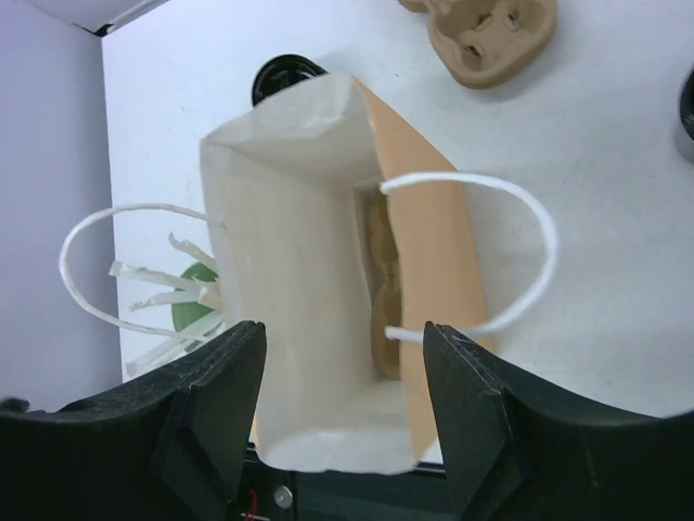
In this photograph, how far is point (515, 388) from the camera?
0.278 ft

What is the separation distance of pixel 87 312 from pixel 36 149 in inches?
11.16

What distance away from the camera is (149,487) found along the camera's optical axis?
2.66 inches

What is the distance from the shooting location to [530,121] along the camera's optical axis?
17.35 inches

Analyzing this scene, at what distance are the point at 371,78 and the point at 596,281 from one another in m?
0.34

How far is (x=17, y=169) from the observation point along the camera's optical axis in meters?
0.67

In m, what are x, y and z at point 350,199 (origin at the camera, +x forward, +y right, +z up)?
(0.464, 0.007, 0.065)

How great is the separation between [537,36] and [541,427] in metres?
0.42

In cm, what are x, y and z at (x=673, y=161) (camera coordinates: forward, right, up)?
(38.3, 29.9, 8.9)

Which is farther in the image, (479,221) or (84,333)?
(84,333)

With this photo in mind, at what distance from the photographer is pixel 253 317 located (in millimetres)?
302

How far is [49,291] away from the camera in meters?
0.69

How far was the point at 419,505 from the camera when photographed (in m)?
0.49

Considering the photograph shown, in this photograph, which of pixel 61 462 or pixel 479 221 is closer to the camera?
pixel 61 462

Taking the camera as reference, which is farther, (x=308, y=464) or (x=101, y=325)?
(x=101, y=325)

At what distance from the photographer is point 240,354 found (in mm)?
120

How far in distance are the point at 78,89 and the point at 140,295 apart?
39.9cm

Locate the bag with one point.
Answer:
(434,239)
